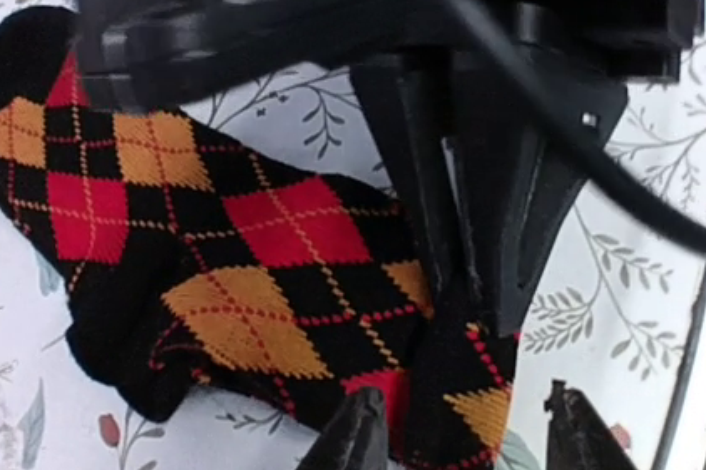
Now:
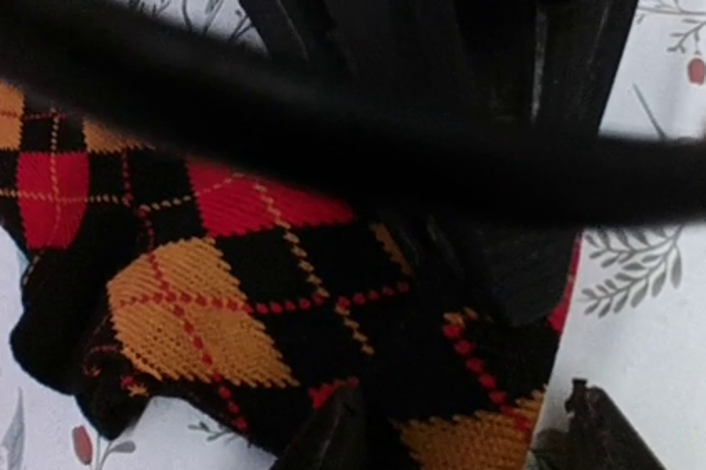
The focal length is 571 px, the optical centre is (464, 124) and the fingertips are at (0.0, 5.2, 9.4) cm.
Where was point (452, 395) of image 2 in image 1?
[459, 381]
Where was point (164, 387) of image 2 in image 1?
[233, 376]
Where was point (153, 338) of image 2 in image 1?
[227, 339]
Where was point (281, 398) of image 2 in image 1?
[320, 387]
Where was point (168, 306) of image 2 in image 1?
[236, 316]
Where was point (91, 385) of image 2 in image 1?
[148, 377]
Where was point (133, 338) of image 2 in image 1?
[211, 338]
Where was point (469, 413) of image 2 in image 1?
[474, 391]
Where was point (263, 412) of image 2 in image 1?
[306, 397]
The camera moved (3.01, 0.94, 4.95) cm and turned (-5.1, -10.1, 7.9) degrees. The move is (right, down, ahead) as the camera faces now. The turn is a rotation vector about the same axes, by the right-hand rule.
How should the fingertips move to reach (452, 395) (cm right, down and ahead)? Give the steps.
In image 1: (459, 381)
Lens distortion: significant, but it mostly cancels in the depth
With the camera's turn undone = (459, 381) rotated by (5.1, 10.1, -7.9) degrees = (590, 318)
Parallax in x = 590 − 452 = 138 px
Pixels from centre = 590 − 464 = 126 px
Depth = (focal length × move right − pixels from centre × move ahead) ÷ parallax = (571 × 3.01 − 126 × 4.95) ÷ 138 = (1718.71 − 623.7) ÷ 138 = 1095.01 ÷ 138 = 7.9 cm
Right of the camera ≈ -0.2 cm
Down from the camera ≈ 4.1 cm
From the fingertips = (right, down, depth) − fingertips = (-0.2, 4.1, 7.9) − (0.0, 5.2, 9.4) = (-0.2, -1.1, -1.5) cm
Is that point where the fingertips would close? maybe
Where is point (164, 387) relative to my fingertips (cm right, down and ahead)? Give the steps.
In image 1: (233, 376)
Lens distortion: too large to triangulate
Estimated depth ≈ 9.8 cm
Right of the camera ≈ -6.2 cm
Down from the camera ≈ 5.4 cm
From the fingertips = (right, down, depth) − fingertips = (-6.2, 5.4, 9.8) − (0.0, 5.2, 9.4) = (-6.2, 0.2, 0.4) cm
Is that point where the fingertips would close? no
